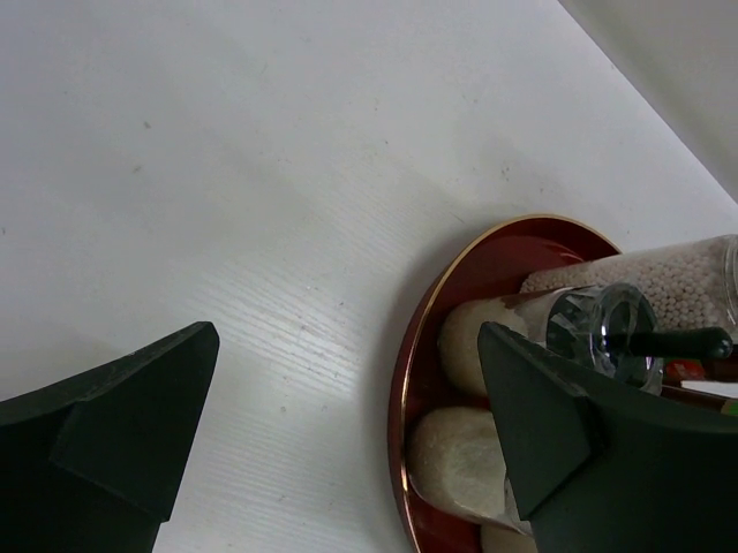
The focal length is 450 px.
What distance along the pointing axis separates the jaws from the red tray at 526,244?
16.4 centimetres.
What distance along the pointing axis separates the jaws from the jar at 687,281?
6.8 centimetres.
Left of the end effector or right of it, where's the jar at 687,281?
Right.
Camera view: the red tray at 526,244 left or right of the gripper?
Right.
